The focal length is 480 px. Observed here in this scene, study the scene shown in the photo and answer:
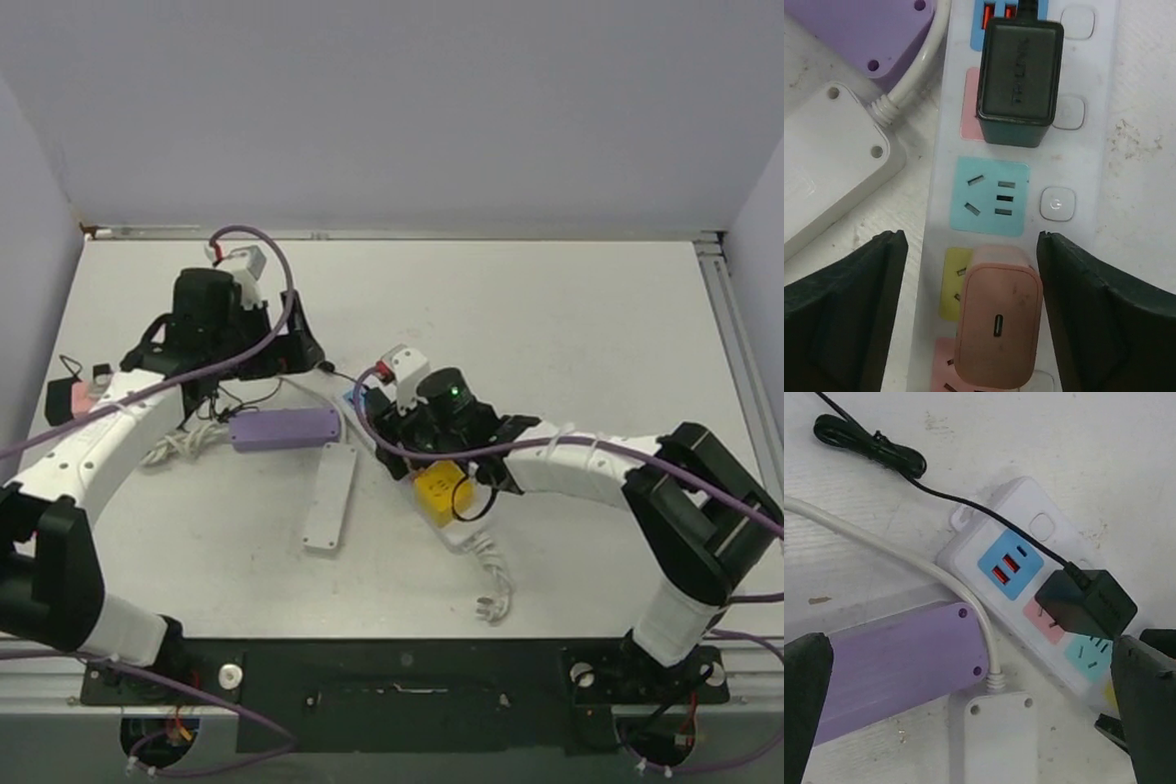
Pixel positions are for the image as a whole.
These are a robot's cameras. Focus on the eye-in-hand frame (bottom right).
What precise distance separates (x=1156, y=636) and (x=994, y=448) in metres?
0.164

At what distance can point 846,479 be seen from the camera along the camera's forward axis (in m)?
0.281

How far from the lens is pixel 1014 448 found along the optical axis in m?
0.322

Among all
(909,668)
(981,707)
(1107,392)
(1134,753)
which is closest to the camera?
(1134,753)

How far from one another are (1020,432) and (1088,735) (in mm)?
225

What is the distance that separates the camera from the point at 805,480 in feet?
0.892

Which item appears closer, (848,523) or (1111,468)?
(848,523)

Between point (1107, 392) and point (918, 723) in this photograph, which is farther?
point (1107, 392)

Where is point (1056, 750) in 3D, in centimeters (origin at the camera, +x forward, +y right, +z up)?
(34.3, 5.5, -11.8)

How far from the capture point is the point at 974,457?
0.311 m

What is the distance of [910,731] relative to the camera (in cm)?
30.1

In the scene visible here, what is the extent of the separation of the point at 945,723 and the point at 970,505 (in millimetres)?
141

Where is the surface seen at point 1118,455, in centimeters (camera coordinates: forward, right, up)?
(35.5, 10.4, 10.0)

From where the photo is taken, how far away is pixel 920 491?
0.298 meters

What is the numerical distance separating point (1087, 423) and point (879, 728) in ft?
0.835

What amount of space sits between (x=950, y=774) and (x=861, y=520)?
0.171 meters

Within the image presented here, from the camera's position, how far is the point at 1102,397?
1.142ft

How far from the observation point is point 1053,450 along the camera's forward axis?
0.334m

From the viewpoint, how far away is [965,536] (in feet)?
0.943

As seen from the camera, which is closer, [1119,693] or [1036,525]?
[1119,693]

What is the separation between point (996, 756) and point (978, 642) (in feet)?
0.237

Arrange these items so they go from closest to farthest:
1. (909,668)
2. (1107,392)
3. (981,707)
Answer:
(909,668)
(981,707)
(1107,392)

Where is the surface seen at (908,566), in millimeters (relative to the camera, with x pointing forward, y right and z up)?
(297, -44, 14)
